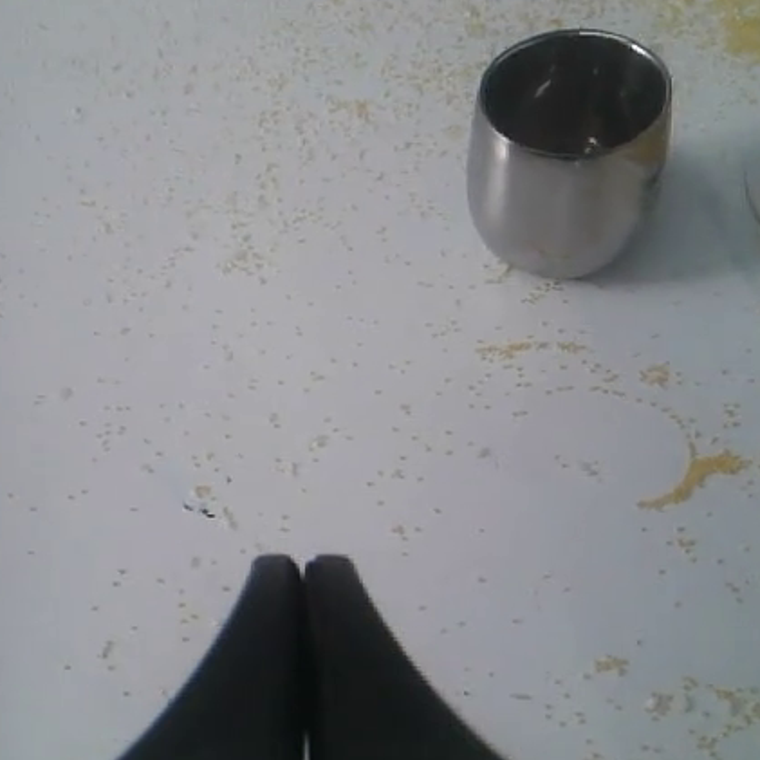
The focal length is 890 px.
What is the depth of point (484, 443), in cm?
33.4
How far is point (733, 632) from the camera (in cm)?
28.4
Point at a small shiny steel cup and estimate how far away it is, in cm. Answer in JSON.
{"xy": [573, 103], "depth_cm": 33.8}
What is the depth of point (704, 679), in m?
0.28
